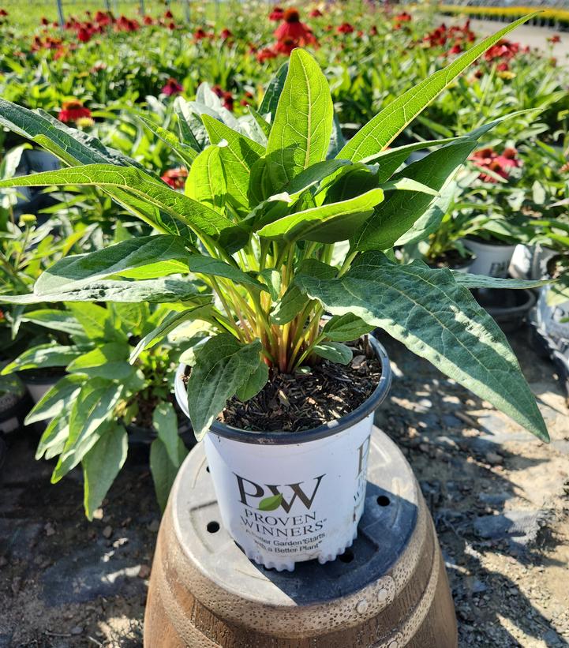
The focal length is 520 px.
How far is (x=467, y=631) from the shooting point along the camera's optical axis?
129cm

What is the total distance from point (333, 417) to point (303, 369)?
97 millimetres

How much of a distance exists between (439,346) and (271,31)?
21.4 ft

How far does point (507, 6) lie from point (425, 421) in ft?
79.8

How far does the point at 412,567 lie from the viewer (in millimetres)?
909

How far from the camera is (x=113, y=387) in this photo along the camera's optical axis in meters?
1.37

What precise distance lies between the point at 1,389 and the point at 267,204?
4.33 feet

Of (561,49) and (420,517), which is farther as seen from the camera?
(561,49)

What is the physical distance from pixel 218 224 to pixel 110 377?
769 millimetres

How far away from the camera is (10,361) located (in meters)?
1.73

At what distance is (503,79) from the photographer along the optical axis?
128 inches

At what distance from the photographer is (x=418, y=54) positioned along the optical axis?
3908 mm

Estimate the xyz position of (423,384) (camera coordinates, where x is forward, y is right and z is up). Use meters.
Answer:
(2.11, 0.57, -0.25)

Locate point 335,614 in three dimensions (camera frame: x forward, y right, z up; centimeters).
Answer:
(84, 8, -47)

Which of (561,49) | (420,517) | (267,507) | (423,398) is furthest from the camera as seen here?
(561,49)

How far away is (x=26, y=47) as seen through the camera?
4977 mm

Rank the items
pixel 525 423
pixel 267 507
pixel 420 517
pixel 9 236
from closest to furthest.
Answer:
pixel 525 423 → pixel 267 507 → pixel 420 517 → pixel 9 236

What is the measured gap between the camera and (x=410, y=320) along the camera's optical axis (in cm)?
54

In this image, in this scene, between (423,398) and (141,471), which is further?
(423,398)

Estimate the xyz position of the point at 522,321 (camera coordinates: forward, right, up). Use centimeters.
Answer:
(239, 110, 1)

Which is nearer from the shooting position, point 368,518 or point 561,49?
point 368,518

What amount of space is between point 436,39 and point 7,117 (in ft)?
12.8

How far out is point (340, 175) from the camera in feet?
2.12
